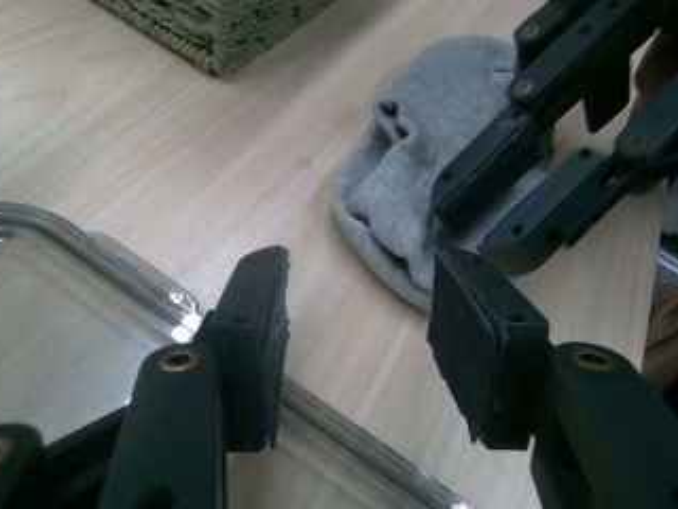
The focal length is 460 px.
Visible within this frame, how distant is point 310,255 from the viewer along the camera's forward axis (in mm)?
160

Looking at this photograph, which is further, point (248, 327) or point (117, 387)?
point (117, 387)

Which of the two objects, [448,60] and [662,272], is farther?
[662,272]

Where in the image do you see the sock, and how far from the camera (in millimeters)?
[407,202], 162 millimeters

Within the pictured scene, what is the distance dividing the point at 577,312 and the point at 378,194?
0.093 m

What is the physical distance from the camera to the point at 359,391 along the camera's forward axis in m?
0.139

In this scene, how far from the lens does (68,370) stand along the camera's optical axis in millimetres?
117

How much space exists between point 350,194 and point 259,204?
0.033 meters

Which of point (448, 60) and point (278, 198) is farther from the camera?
point (448, 60)

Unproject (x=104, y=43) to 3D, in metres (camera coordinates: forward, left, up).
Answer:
(0.184, 0.097, 0.087)

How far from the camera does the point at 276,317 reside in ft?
0.284

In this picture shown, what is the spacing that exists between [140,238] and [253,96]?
0.083 meters

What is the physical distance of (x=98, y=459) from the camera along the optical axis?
6.4 centimetres

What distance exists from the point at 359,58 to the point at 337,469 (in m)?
0.187

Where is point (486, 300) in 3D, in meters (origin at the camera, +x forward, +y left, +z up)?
(0.079, -0.025, -0.008)

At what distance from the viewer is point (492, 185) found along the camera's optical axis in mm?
154

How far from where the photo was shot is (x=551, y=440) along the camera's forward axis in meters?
0.070

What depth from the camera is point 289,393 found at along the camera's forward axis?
0.132m
